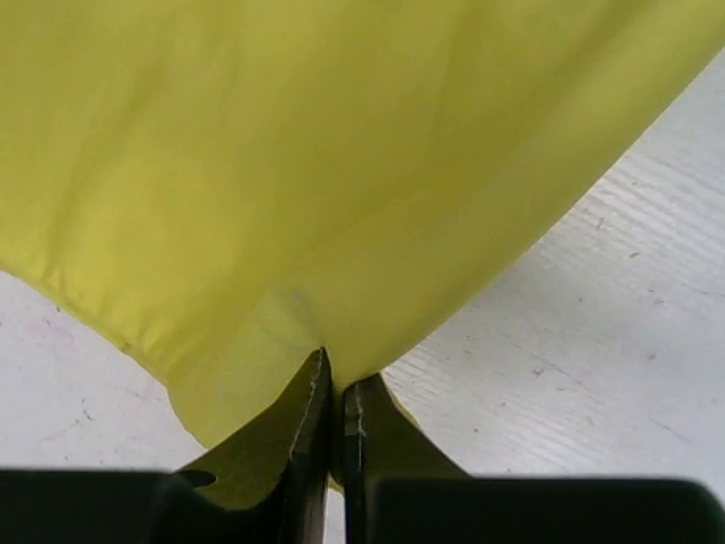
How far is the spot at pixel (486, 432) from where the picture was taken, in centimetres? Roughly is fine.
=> Around 27 cm.
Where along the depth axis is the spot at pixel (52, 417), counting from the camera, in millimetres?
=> Around 319 mm.
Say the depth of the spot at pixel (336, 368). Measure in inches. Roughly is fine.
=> Around 5 in.
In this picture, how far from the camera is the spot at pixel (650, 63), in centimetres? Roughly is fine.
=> Around 21 cm.
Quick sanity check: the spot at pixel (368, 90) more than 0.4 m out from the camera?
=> Nope.
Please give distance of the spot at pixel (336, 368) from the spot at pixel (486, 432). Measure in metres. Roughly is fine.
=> Around 0.16 m.
